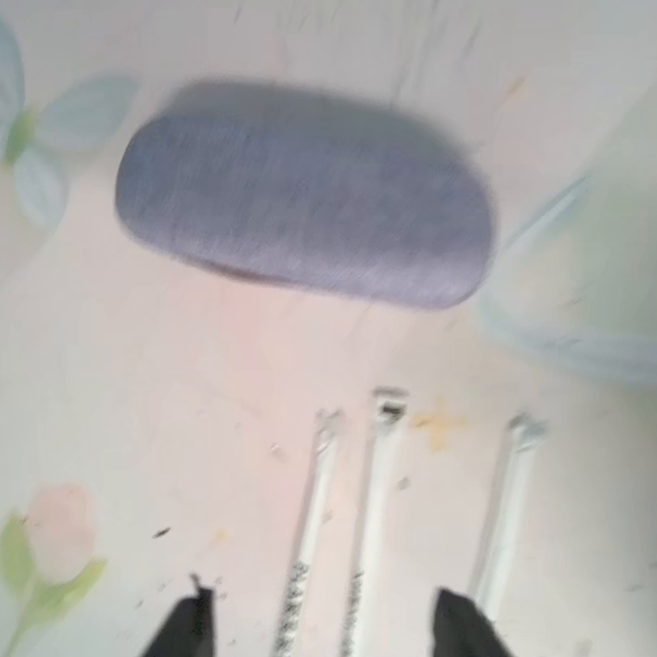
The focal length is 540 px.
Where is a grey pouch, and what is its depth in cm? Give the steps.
Position in the image: (299, 195)
Edge pixels: (119, 172), (493, 235)
Span in pixels = √((493 − 119)² + (235 − 172)²) = 379 px
Physical span ≈ 15.9 cm
Distance = focal length × physical span ÷ span in pixels = 540 × 15.9 ÷ 379 = 22.7 cm
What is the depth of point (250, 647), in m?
0.246
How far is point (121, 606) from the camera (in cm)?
25.8
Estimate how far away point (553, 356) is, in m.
0.230
